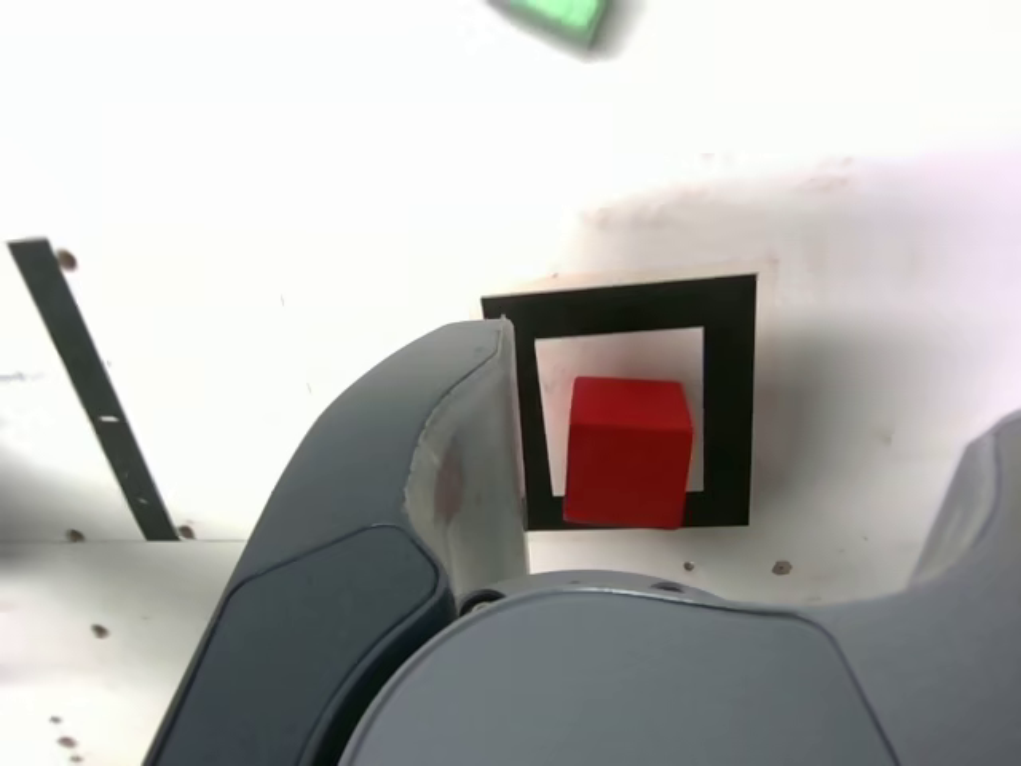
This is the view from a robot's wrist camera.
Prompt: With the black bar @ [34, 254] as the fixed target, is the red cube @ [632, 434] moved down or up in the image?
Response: Up

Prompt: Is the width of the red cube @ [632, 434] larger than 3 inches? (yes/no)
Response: No

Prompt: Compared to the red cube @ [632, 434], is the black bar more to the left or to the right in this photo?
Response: Left

